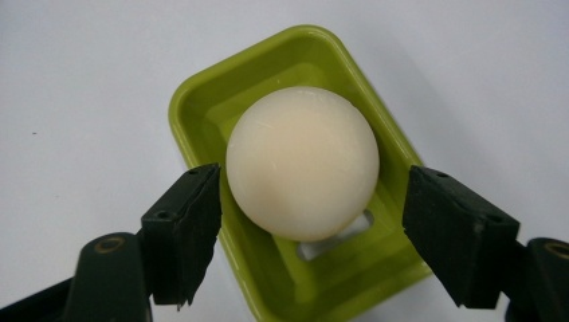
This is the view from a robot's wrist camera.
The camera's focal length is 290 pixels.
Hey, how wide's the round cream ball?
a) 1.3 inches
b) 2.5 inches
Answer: b) 2.5 inches
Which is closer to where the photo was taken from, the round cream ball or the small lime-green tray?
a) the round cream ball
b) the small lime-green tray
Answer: a) the round cream ball
